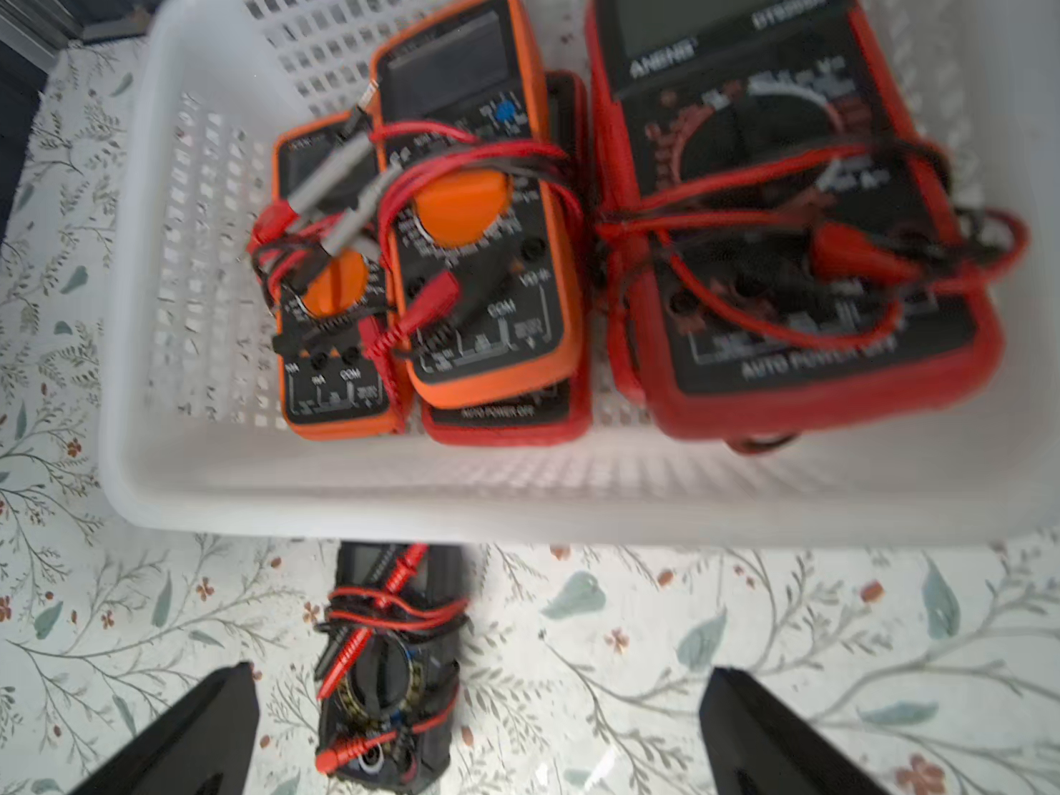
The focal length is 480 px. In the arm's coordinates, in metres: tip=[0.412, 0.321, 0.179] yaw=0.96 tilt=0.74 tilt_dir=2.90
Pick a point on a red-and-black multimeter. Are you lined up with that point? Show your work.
Red-and-black multimeter: pixel (726, 81)
Going straight down, the gripper lands at: (586, 599)
Error right in the image ≈ 0.067 m
Error up in the image ≈ 0.176 m
Image right, in the arm's axes = (cos(yaw), sin(yaw)) = (cos(0.96), sin(0.96)) = (0.574, 0.819)
Image up, in the arm's axes = (-sin(yaw), cos(yaw)) = (-0.819, 0.574)
Move = error right × image right + error up × image up = 0.067 × (0.574, 0.819) + 0.176 × (-0.819, 0.574) = (-0.106, 0.156) m
Target = tip + move = (0.412, 0.321) + (-0.106, 0.156) = (0.306, 0.477) m
Length of the move = √((-0.106)² + 0.156²) = 0.189 m
Lined up (within 0.02 m)? 0.189 ≥ 0.02, so no
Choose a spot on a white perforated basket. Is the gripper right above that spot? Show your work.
White perforated basket: pixel (973, 472)
Going straight down, the gripper lands at: (586, 599)
Error right in the image ≈ 0.117 m
Error up in the image ≈ 0.047 m
Image right, in the arm's axes = (cos(yaw), sin(yaw)) = (cos(0.96), sin(0.96)) = (0.574, 0.819)
Image up, in the arm's axes = (-sin(yaw), cos(yaw)) = (-0.819, 0.574)
Move = error right × image right + error up × image up = 0.117 × (0.574, 0.819) + 0.047 × (-0.819, 0.574) = (0.029, 0.123) m
Target = tip + move = (0.412, 0.321) + (0.029, 0.123) = (0.441, 0.444) m
Length of the move = √(0.029² + 0.123²) = 0.126 m
Lined up (within 0.02 m)? 0.126 ≥ 0.02, so no
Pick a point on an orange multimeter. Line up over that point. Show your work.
Orange multimeter: pixel (458, 69)
Going straight down, the gripper lands at: (586, 599)
Error right in the image ≈ -0.037 m
Error up in the image ≈ 0.220 m
Image right, in the arm's axes = (cos(yaw), sin(yaw)) = (cos(0.96), sin(0.96)) = (0.574, 0.819)
Image up, in the arm's axes = (-sin(yaw), cos(yaw)) = (-0.819, 0.574)
Move = error right × image right + error up × image up = -0.037 × (0.574, 0.819) + 0.220 × (-0.819, 0.574) = (-0.201, 0.096) m
Target = tip + move = (0.412, 0.321) + (-0.201, 0.096) = (0.211, 0.417) m
Length of the move = √((-0.201)² + 0.096²) = 0.223 m
Lined up to begin with (within 0.02 m)? 0.223 ≥ 0.02, so no
